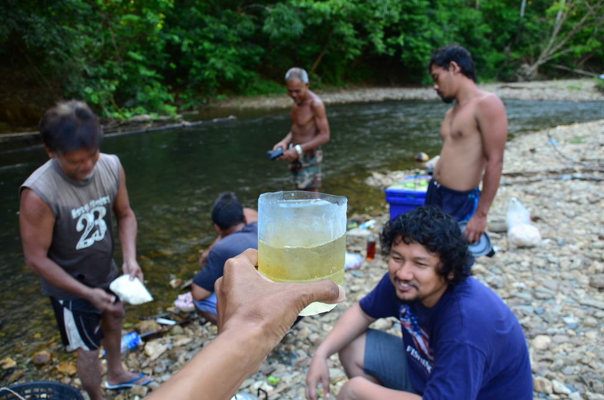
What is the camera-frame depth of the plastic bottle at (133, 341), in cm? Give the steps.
Edge pixels: (120, 344), (141, 337)
True size across the line of sight ≈ 19.4 cm
Size in pixels = sqrt((141 - 120)^2 + (344 - 337)^2) = 22 px
Focal length ≈ 410 px
Depth = focal length * true size / size in pixels = 410 * 19.4 / 22 = 361.5 cm
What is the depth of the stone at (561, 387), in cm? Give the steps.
Edge pixels: (551, 382), (571, 392)
True size across the line of sight ≈ 14.4 cm
Size in pixels = sqrt((571 - 551)^2 + (392 - 382)^2) = 22 px
Depth = focal length * true size / size in pixels = 410 * 14.4 / 22 = 268.4 cm
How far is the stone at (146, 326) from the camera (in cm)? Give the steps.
Edge pixels: (135, 328), (159, 325)
True size across the line of sight ≈ 23.9 cm
Size in pixels = sqrt((159 - 135)^2 + (328 - 325)^2) = 24 px
Depth = focal length * true size / size in pixels = 410 * 23.9 / 24 = 408.3 cm
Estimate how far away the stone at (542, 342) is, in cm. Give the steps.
Edge pixels: (531, 342), (551, 342)
True size across the line of sight ≈ 14.7 cm
Size in pixels = 551 - 531 = 20 px
Depth = focal length * true size / size in pixels = 410 * 14.7 / 20 = 301.4 cm
